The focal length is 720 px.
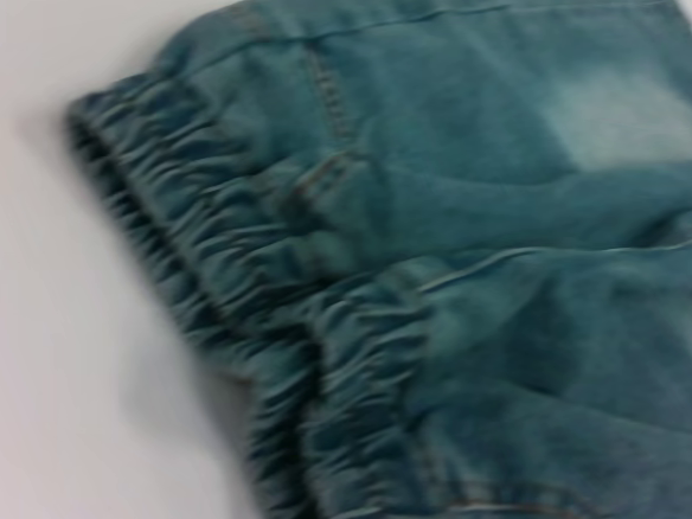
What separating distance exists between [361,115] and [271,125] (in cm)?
4.5

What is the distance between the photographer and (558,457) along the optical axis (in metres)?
0.242

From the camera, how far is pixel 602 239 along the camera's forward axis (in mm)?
318

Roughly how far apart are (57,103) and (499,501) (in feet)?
0.644

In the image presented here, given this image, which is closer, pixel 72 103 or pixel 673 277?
pixel 72 103

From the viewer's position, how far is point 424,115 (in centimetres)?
31.0

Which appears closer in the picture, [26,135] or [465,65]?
[26,135]

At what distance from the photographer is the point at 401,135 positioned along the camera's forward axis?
0.965 ft

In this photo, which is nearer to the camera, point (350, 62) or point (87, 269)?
point (87, 269)

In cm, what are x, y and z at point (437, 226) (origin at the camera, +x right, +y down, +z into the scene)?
(3.4, -1.2, 26.6)

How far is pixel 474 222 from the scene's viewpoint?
0.277 m

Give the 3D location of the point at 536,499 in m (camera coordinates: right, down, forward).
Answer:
(0.059, 0.075, 0.229)

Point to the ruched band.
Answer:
(241, 288)

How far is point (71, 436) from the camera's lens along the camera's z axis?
200 mm

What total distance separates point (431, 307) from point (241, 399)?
6.8 centimetres

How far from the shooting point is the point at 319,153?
0.845 ft

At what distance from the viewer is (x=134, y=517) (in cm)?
19.7

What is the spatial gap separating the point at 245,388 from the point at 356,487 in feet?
0.157
